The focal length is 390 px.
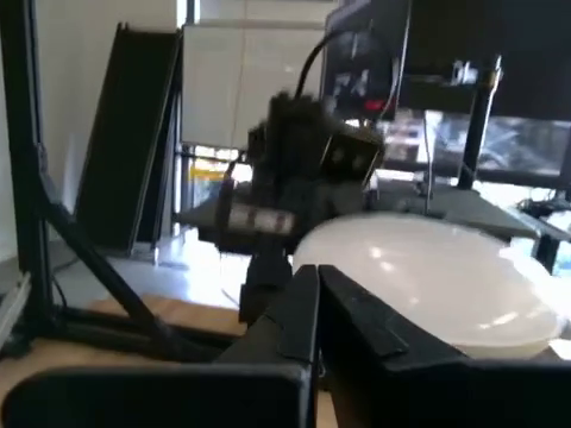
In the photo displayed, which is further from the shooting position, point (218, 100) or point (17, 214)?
point (218, 100)

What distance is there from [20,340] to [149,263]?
233.0 centimetres

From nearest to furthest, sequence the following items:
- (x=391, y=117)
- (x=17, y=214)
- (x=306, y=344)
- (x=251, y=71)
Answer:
(x=306, y=344) → (x=17, y=214) → (x=391, y=117) → (x=251, y=71)

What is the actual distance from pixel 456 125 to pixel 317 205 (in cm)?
298.3

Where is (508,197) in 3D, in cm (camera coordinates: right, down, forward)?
(173.3, -12.5, 298.5)

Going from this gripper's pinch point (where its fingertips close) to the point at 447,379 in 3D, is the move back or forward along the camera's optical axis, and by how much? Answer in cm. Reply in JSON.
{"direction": "back", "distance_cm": 7.1}

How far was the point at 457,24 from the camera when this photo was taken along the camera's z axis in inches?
110.09

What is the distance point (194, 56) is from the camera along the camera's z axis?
2.751 metres

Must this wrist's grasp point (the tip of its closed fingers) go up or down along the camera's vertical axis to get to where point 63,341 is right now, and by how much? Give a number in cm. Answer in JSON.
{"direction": "down", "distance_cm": 17.9}

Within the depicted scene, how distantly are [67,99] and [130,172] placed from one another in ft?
2.692

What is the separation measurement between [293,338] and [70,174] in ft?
11.371

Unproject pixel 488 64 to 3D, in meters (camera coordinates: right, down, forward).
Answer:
(0.580, -0.427, 1.097)

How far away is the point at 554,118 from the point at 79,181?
3.641m

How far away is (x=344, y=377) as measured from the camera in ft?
0.251

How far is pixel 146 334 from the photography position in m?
0.575

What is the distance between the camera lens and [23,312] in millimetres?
575

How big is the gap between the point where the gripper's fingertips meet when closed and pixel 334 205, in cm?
14.8

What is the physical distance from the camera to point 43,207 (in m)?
0.541

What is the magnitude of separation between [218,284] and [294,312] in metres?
2.570

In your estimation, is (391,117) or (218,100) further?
(218,100)

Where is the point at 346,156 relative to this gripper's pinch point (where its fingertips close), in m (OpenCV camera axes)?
(0.037, -0.062, 0.183)

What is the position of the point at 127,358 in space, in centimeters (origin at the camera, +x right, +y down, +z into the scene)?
(-23.4, 21.4, 56.5)

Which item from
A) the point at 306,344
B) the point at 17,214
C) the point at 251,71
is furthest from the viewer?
the point at 251,71

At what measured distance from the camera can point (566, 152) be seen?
2.810m

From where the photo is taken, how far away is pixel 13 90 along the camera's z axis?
0.506 m

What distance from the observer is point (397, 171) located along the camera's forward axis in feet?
9.897
